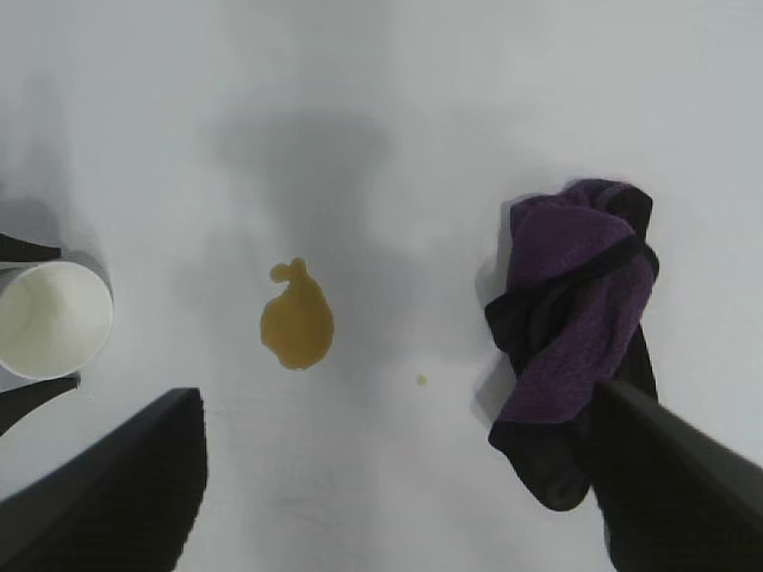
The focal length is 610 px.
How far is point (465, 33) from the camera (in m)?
0.304
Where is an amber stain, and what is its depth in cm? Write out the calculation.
Position in the image: (298, 318)
Edges: (296, 259), (296, 368)
Apparent size = 368 - 259 = 109 px
Physical size: about 5.8 cm
Depth = focal length * physical size / apparent size = 610 * 5.8 / 109 = 32.5 cm
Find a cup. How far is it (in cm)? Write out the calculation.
Position in the image: (56, 306)
Edges: (56, 261), (56, 377)
Apparent size = 377 - 261 = 116 px
Physical size: about 6.8 cm
Depth = focal length * physical size / apparent size = 610 * 6.8 / 116 = 35.8 cm
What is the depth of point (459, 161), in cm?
29.9
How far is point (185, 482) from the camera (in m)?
0.110
